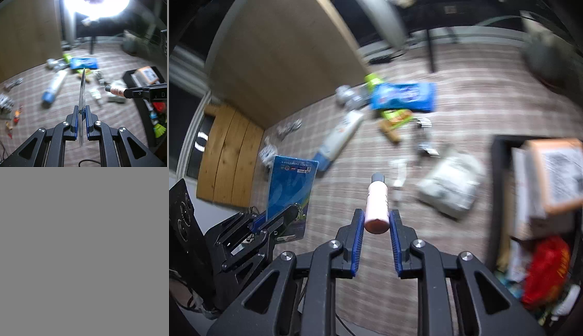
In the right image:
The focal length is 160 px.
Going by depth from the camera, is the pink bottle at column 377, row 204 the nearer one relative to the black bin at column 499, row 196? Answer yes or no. Yes
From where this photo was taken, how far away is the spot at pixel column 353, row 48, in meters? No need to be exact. Approximately 0.25 m
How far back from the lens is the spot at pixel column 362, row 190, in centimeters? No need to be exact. Approximately 28 cm
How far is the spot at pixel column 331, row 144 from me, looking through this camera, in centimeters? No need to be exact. Approximately 30 cm
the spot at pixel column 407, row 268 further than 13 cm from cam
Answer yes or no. No
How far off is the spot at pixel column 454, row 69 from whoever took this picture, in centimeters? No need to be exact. Approximately 25 cm
